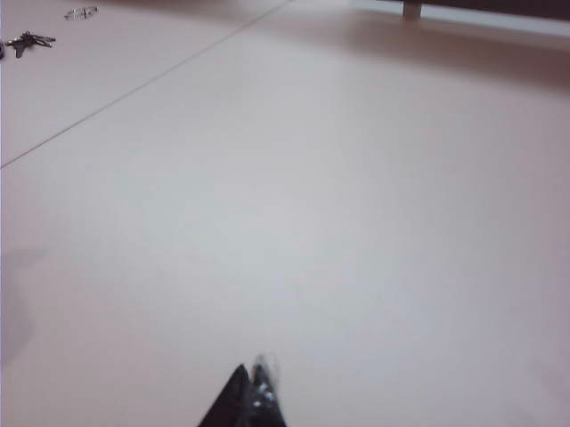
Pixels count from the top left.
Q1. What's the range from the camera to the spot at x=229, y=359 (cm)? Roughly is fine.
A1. Roughly 23 centimeters

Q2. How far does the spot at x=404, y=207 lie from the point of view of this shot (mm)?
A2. Roughly 303 millimeters

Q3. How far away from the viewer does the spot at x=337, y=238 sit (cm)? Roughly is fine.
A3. Roughly 29 centimeters

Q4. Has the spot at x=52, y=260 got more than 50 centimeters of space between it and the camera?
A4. No

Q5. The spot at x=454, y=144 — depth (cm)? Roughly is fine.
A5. Roughly 35 centimeters

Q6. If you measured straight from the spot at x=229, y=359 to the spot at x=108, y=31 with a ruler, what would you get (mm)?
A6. Roughly 613 millimeters

